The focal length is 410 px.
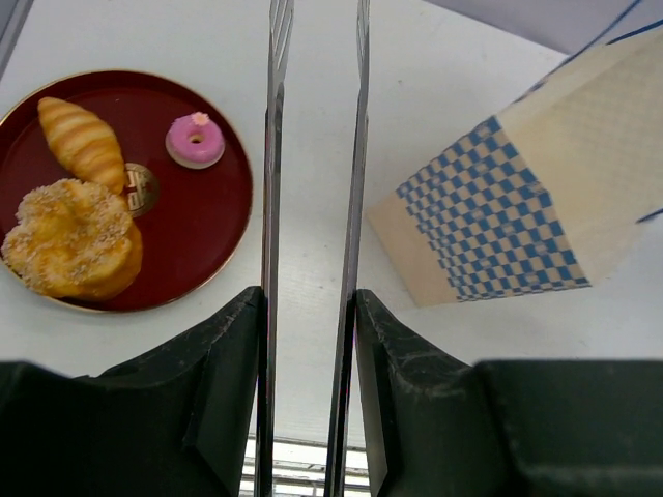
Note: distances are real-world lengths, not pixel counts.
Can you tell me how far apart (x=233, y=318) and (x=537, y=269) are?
30.3 cm

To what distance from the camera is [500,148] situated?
0.31m

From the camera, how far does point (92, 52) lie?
0.52 m

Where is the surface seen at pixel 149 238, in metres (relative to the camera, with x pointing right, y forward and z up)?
(-0.211, 0.492, 0.017)

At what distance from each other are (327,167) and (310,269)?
14.8cm

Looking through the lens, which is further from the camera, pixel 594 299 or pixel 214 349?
pixel 594 299

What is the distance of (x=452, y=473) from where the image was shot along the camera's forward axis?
0.143ft

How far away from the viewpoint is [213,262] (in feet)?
1.64

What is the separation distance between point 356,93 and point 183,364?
59.0cm

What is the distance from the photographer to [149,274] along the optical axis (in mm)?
484

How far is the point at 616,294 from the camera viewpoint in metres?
0.65

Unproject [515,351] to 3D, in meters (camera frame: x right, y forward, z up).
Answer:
(0.277, 0.583, -0.143)

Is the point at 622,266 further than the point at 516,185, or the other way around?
the point at 622,266

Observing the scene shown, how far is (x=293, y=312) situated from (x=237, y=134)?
23.8cm

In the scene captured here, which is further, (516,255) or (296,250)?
(296,250)

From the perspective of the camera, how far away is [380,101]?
0.61 meters

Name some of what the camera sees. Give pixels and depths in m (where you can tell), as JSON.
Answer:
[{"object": "pink-topped ring cake", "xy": [195, 140]}, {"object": "croissant", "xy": [82, 140], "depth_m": 0.450}, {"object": "plate", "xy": [198, 238], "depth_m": 0.505}, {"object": "bag", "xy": [518, 198], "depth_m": 0.323}, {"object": "sugared bun", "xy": [73, 241], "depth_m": 0.409}]

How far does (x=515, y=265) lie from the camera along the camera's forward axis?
1.165ft
